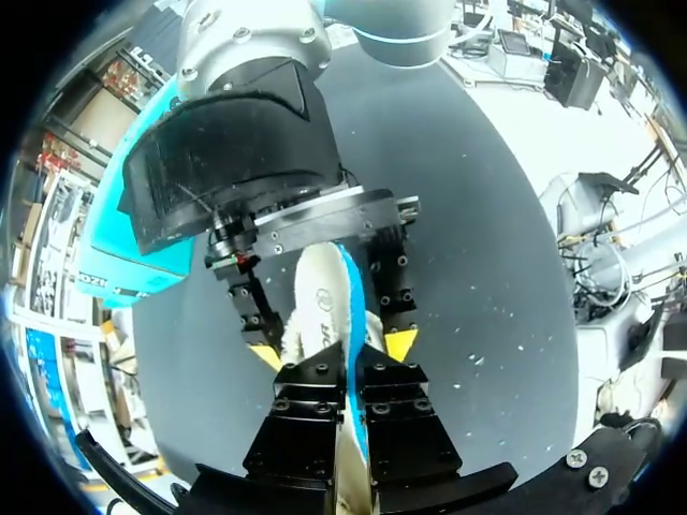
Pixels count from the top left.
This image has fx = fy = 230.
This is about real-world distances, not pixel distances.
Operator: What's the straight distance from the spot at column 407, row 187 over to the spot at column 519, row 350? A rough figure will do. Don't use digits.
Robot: Seventeen centimetres.
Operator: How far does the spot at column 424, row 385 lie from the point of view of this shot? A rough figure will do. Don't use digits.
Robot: Eight centimetres.
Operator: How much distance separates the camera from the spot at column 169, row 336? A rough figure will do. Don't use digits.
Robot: Twenty-four centimetres.
